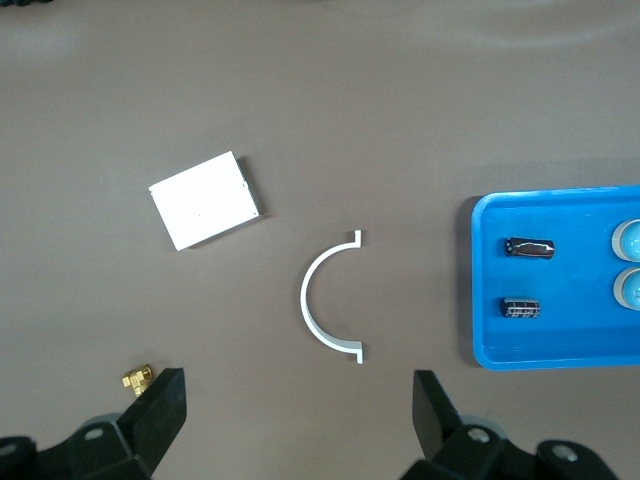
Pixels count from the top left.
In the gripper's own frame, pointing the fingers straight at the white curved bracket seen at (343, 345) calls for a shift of 40 millimetres to the right and 126 millimetres down.
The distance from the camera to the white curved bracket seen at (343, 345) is 581 millimetres.
